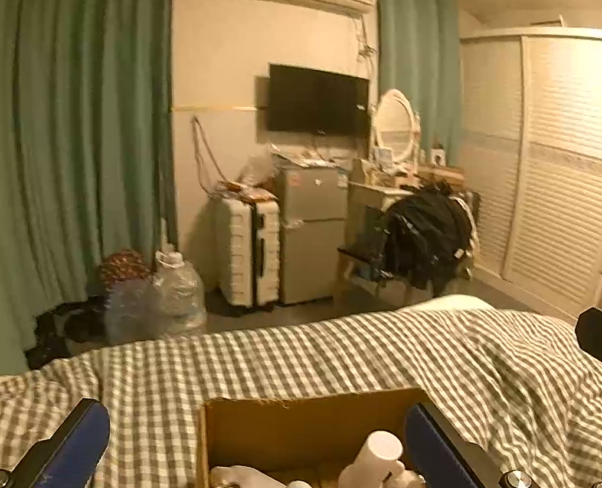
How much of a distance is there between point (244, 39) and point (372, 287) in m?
1.768

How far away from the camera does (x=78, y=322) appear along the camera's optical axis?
1.729 m

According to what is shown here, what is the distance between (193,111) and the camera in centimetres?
200.9

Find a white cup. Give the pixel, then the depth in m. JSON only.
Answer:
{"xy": [374, 463], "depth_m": 0.251}

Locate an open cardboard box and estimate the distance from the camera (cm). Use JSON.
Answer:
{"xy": [247, 416], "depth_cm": 27.5}

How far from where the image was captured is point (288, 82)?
6.962 feet

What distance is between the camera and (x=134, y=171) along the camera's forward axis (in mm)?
2020

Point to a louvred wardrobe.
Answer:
(560, 162)

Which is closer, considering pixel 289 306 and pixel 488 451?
pixel 488 451

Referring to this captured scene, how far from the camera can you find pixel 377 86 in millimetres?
2451

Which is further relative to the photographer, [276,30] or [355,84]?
[355,84]

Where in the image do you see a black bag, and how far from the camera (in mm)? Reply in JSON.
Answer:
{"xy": [427, 236], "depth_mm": 1436}

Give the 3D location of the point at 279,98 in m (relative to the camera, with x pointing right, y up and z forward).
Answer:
(-0.112, 0.911, 2.138)

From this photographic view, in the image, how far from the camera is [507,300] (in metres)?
2.393

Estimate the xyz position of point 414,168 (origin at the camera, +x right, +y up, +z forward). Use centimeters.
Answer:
(82.8, 56.4, 254.1)

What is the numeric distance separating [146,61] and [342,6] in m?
1.361

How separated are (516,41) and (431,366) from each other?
9.229ft

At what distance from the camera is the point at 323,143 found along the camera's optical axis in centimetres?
237.6

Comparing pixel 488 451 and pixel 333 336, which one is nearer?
pixel 488 451

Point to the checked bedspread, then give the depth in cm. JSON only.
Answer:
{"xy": [153, 369], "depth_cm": 45.4}

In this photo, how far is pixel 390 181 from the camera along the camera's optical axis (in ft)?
7.822

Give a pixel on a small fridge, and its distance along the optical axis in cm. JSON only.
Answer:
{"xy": [309, 233], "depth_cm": 207.5}

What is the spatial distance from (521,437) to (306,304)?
1.813 metres
